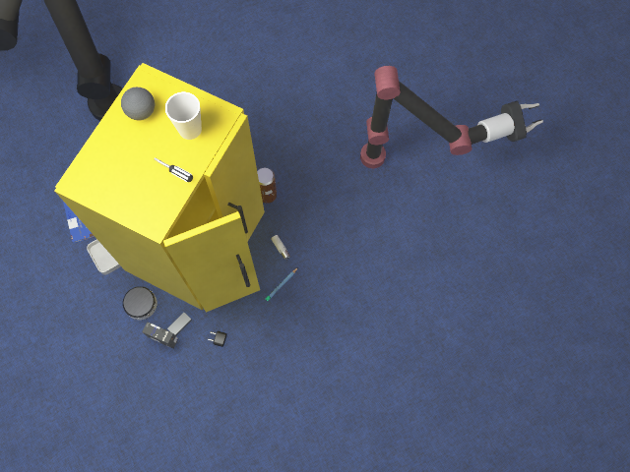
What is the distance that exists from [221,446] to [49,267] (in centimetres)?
67.7

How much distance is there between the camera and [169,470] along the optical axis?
1735 millimetres

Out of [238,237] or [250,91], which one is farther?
[250,91]

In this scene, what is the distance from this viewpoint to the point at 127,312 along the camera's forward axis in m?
1.832

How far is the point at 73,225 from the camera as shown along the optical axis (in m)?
1.937

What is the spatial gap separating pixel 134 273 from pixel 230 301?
0.269 metres

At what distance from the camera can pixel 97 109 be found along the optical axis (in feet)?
6.661

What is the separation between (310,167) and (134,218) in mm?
747

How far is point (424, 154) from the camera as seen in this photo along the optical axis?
2.026 metres

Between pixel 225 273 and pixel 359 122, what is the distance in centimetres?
68.5

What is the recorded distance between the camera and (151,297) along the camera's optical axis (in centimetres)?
184.5

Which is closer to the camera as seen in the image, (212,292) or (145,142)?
(145,142)

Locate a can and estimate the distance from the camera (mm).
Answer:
(267,184), 1850 mm

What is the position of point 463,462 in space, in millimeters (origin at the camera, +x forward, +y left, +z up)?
(1745, -369, -565)

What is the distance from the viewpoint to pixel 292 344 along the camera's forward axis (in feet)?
6.039

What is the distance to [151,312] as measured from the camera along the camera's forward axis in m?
1.841

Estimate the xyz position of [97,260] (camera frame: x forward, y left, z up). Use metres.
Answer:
(1.912, 0.593, -0.066)

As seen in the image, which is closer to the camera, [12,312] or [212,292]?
[212,292]

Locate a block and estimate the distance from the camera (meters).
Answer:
(179, 324), 1.843 meters
